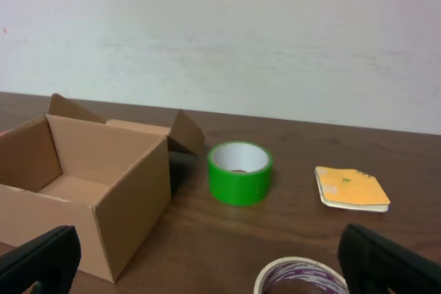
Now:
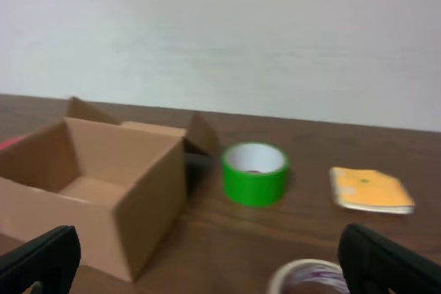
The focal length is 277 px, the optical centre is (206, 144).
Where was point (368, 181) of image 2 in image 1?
[349, 180]
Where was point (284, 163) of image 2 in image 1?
[268, 163]
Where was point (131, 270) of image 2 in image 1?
[112, 270]
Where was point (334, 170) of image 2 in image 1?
[317, 169]
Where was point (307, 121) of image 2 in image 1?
[292, 121]
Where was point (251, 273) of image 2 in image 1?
[234, 271]
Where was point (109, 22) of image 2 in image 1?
[94, 18]
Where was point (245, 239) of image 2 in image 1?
[229, 237]
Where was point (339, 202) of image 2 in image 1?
[321, 201]
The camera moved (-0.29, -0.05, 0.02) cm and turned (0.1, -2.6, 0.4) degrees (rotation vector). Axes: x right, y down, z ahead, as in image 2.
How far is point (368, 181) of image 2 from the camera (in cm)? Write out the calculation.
In image 1: (349, 180)
Lens distortion: small
Without the rotation = (349, 180) rotated by (-0.1, 2.6, -0.4) degrees = (366, 180)
Parallax in x = 366 - 368 = -2 px, too small to triangulate
Depth by eye ≈ 37.2 cm
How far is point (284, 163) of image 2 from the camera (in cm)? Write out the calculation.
In image 1: (268, 163)
Lens distortion: small
Without the rotation = (268, 163) rotated by (-0.1, 2.6, -0.4) degrees = (281, 163)
Parallax in x = 281 - 284 = -3 px, too small to triangulate
Depth by eye ≈ 35.7 cm
